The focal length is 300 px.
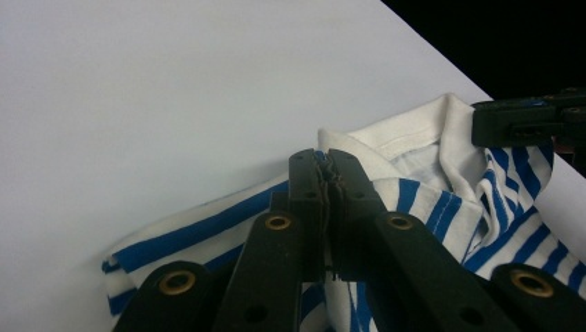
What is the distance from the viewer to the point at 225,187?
0.568 feet

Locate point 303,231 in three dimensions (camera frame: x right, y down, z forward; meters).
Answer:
(0.003, 0.017, 0.079)

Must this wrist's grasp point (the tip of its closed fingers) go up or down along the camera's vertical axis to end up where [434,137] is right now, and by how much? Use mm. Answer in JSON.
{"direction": "up", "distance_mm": 27}

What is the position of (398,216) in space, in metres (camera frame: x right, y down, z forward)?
(0.027, 0.013, 0.075)

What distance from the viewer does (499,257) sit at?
0.692 feet

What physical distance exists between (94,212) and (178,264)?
104 mm

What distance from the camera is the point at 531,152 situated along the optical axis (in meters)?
0.200

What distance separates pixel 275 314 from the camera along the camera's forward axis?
0.048 metres

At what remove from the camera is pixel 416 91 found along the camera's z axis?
32.2cm

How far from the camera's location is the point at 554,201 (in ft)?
0.978

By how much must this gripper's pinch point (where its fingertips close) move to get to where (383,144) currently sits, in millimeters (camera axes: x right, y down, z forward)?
(47, -21, 73)

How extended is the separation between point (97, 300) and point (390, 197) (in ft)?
0.440

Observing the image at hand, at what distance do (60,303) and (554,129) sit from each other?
0.852 feet

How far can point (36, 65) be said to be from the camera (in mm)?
175

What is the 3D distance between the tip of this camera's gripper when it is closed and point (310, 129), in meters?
0.119

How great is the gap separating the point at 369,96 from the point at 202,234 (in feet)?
0.678

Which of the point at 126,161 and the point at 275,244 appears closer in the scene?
the point at 275,244

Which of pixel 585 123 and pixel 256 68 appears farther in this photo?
pixel 256 68

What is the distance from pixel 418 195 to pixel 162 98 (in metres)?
0.165

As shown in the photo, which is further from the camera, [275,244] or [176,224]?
[176,224]

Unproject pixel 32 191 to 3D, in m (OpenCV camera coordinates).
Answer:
(-0.119, 0.011, 0.136)

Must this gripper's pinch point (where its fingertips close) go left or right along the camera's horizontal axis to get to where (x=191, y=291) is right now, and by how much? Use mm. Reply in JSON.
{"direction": "left", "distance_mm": 29}

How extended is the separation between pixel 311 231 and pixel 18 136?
15.9 cm

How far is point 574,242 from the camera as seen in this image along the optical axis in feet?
0.884

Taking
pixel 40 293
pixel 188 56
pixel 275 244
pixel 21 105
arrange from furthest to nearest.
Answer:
1. pixel 188 56
2. pixel 21 105
3. pixel 40 293
4. pixel 275 244

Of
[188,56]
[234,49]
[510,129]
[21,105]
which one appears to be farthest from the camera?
[234,49]

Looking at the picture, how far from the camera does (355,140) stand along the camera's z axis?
0.154 meters
